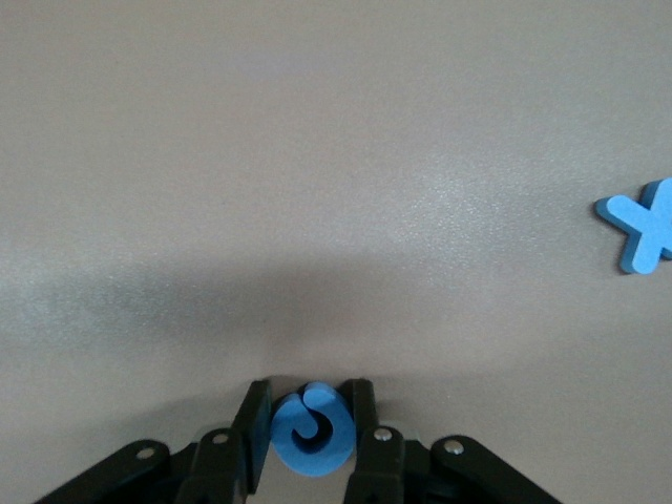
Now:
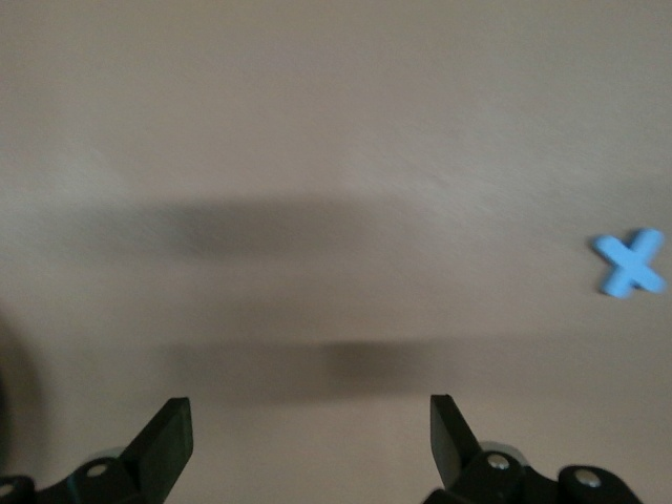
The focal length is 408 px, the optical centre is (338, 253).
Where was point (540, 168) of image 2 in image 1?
[513, 123]
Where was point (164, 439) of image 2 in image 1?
on the gripper
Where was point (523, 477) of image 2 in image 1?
on the gripper
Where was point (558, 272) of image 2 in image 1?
[560, 253]
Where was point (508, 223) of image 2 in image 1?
[485, 197]
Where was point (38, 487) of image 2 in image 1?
on the gripper
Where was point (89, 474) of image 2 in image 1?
on the gripper
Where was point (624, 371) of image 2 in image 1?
out of view
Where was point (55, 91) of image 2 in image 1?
out of view
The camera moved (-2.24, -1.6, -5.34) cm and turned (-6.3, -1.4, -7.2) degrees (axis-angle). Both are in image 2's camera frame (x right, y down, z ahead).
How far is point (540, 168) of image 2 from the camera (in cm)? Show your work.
In image 1: (513, 123)
Lens distortion: small
Corrected for the turn = (513, 123) rotated by (6.3, 1.4, 7.2) degrees = (551, 95)
Parallax in y = 95 - 168 = -73 px
Pixels from centre = 95 - 253 = -158 px
Depth = (focal length * move down - pixels from centre * move ahead) / parallax = (408 * (-1.6) - (-158) * (-5.34)) / (-73) = (-652.8 - 843.72) / (-73) = -1496.52 / (-73) = 20.5 cm
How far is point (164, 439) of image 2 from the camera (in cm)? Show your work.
In image 1: it moves with the camera, so can't triangulate
Depth by eye ≈ 12.5 cm
